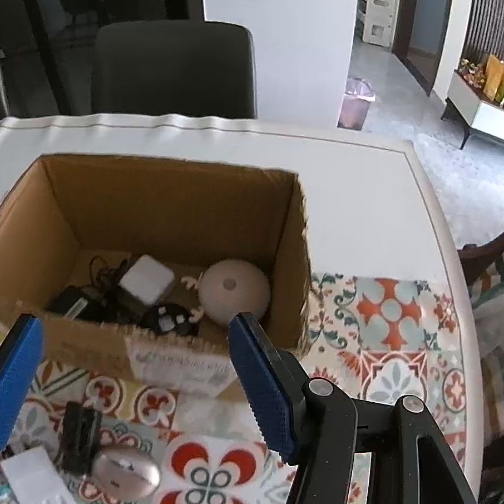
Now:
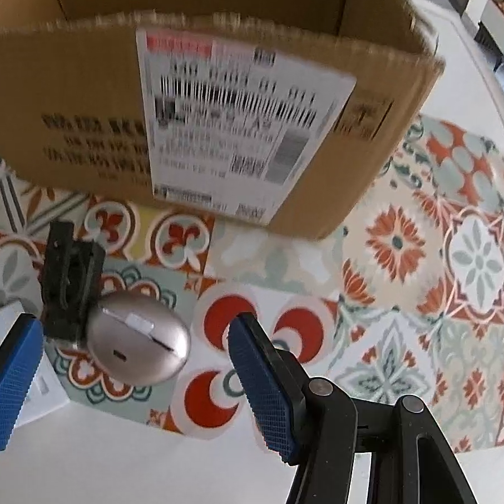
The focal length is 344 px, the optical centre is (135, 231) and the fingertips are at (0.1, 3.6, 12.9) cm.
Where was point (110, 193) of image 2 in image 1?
[104, 370]
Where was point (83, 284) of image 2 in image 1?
[89, 438]
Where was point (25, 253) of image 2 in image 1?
[43, 410]
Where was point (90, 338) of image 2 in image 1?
[94, 473]
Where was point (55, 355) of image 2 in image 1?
[69, 480]
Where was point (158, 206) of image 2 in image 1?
[139, 381]
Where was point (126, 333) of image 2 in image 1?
[118, 469]
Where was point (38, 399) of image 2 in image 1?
out of view
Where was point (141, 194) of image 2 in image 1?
[127, 373]
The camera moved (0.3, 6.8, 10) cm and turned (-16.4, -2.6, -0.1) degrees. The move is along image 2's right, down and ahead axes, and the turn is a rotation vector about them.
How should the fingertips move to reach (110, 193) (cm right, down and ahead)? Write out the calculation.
In image 1: (104, 370)
Lens distortion: too large to triangulate
Depth ≈ 23.1 cm
Right of the camera = (x − centre x) × depth ÷ focal length = (110 − 135) × 23.1 ÷ 344 = -1.7 cm
Down from the camera = (y − centre y) × depth ÷ focal length = (193 − 231) × 23.1 ÷ 344 = -2.6 cm
Offset = (right, down, depth) − fingertips = (-1.7, -2.6, 23.1) − (0.1, 3.6, 12.9) = (-1.8, -6.2, 10.2) cm
Would closing now pinch that exact spot? no
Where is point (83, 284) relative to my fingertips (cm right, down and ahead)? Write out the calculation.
In image 1: (89, 438)
Lens distortion: too large to triangulate
Depth ≈ 20.2 cm
Right of the camera = (x − centre x) × depth ÷ focal length = (83 − 135) × 20.2 ÷ 344 = -3.1 cm
Down from the camera = (y − centre y) × depth ÷ focal length = (284 − 231) × 20.2 ÷ 344 = 3.1 cm
Offset = (right, down, depth) − fingertips = (-3.1, 3.1, 20.2) − (0.1, 3.6, 12.9) = (-3.2, -0.5, 7.3) cm
Would closing now pinch that exact spot? no
